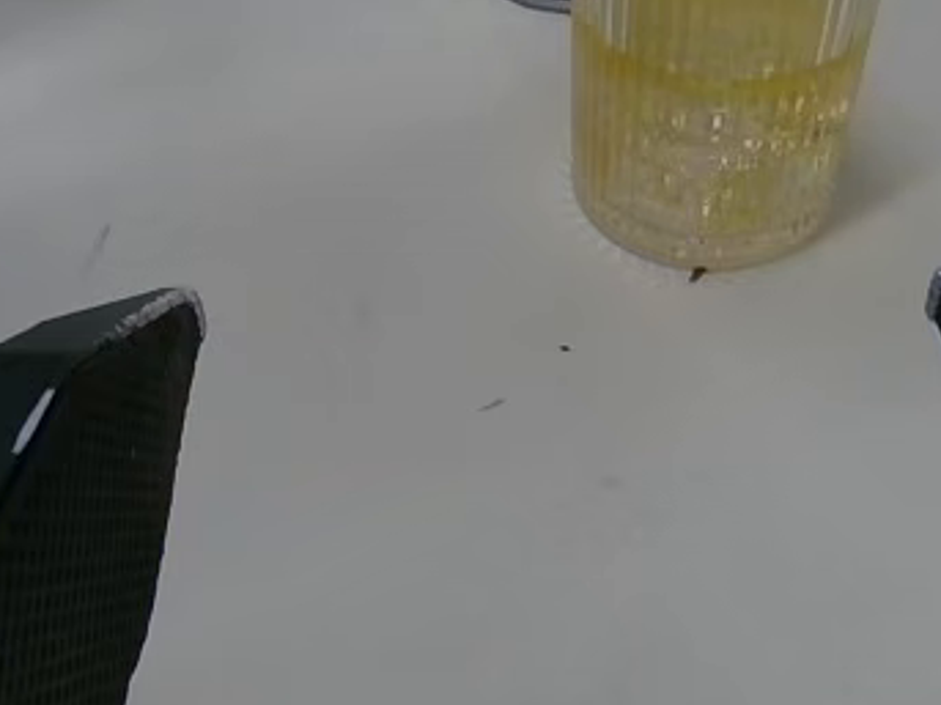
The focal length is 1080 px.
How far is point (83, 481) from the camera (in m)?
0.074
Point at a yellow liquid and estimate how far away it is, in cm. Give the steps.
Position in the image: (720, 91)
Endpoints: (574, 105), (849, 105)
Size in the image = 849 - 574 = 275 px
Physical size ≈ 6.3 cm
Depth = focal length · physical size / size in the image = 1080 · 6.3 / 275 = 24.7 cm
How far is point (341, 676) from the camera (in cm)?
19.4
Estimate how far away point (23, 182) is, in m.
0.297
